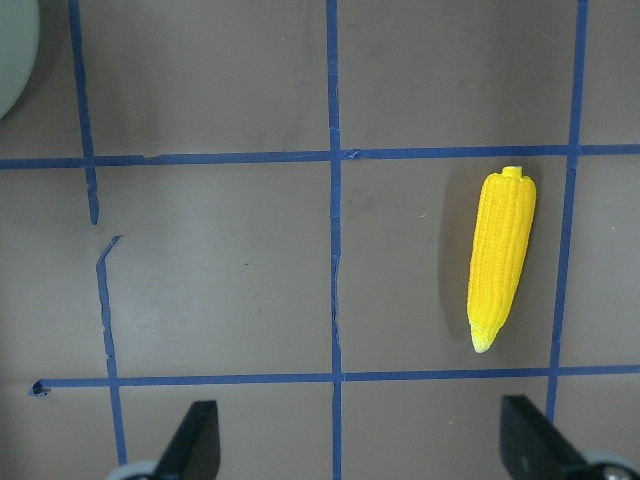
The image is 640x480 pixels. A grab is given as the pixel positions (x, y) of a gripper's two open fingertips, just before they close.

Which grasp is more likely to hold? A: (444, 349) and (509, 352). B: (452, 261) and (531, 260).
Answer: B

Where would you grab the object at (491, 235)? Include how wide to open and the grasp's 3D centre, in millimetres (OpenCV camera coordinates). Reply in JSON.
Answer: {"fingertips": [[458, 255], [526, 259]], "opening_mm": 69, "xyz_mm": [173, 16, 469]}

